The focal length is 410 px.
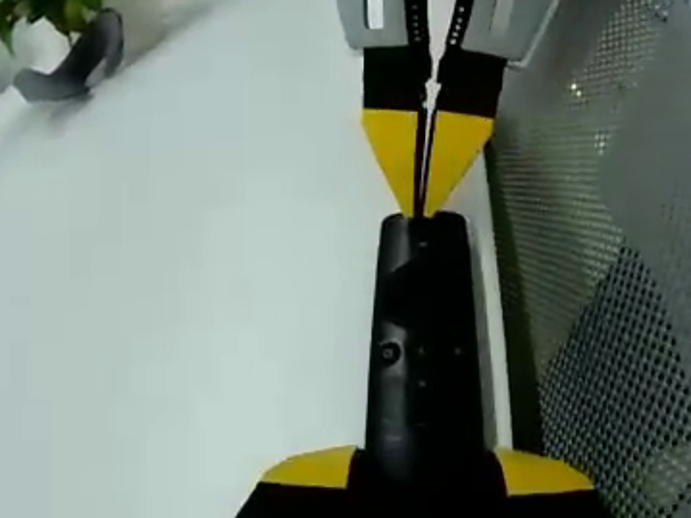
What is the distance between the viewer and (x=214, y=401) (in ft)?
0.494

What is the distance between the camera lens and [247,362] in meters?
0.159

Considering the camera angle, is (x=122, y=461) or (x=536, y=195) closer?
(x=122, y=461)

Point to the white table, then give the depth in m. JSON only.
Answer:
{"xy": [122, 330], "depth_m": 0.181}

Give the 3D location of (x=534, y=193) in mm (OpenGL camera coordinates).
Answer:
(90, 32, -179)

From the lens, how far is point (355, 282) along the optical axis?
174 mm

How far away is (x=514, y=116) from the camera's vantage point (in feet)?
0.671

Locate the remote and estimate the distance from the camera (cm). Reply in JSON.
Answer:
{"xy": [422, 388], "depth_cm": 11.6}

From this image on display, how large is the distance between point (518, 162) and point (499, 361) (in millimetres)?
110

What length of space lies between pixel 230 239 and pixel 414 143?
112 mm

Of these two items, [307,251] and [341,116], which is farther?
[341,116]

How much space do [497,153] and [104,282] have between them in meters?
0.235

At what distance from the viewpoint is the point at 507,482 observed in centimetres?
7.6

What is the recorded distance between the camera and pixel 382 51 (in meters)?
0.121

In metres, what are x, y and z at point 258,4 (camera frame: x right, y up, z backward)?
(-0.146, 0.364, -0.506)

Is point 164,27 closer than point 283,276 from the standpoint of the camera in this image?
No

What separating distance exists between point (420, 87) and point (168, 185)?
0.184m

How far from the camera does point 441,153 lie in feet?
0.444

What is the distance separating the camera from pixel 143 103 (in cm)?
34.6
